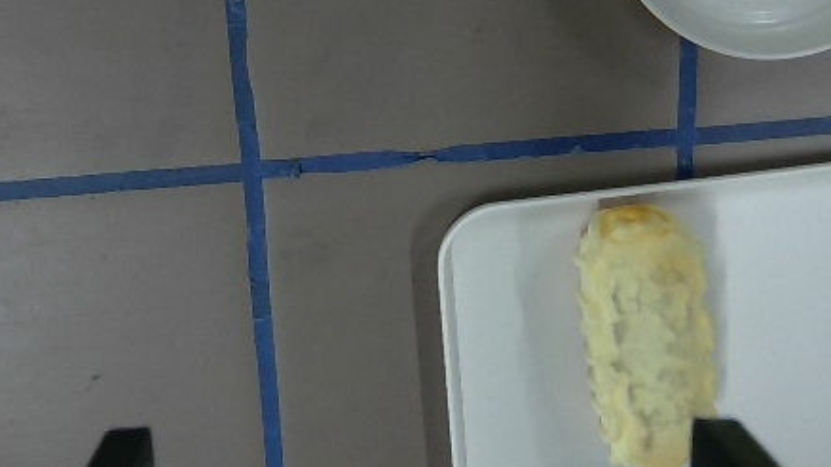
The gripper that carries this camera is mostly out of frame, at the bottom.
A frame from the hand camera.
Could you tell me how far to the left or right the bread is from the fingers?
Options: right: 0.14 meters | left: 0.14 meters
right: 0.14 meters
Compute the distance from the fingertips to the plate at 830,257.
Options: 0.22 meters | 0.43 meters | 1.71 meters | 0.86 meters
0.43 meters
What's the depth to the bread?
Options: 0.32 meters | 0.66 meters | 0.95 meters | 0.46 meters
0.46 meters
